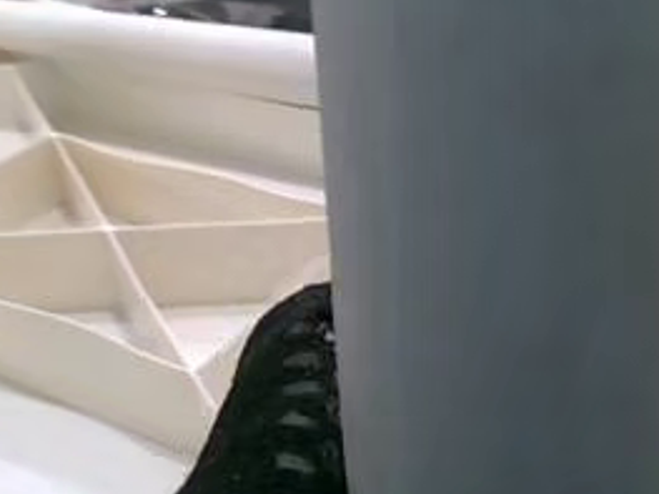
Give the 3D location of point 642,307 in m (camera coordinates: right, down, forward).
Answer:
(0.016, 0.003, 0.049)

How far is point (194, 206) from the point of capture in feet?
1.291

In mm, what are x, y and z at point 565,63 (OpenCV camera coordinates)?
(11, -9, 48)

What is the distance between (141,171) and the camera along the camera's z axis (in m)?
0.405

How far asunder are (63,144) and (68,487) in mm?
170

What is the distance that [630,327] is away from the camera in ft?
0.163

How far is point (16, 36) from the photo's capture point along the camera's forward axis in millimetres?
498

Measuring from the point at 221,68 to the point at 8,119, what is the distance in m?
0.107

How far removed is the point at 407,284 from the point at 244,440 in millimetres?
21

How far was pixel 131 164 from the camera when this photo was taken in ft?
1.332

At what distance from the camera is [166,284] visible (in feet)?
1.141

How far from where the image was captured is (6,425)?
31.2 cm

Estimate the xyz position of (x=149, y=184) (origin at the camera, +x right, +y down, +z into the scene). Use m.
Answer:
(-0.068, -0.024, 0.403)

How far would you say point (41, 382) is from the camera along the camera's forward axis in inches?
12.50

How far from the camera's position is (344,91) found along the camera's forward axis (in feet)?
0.181

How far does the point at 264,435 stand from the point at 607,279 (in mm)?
29
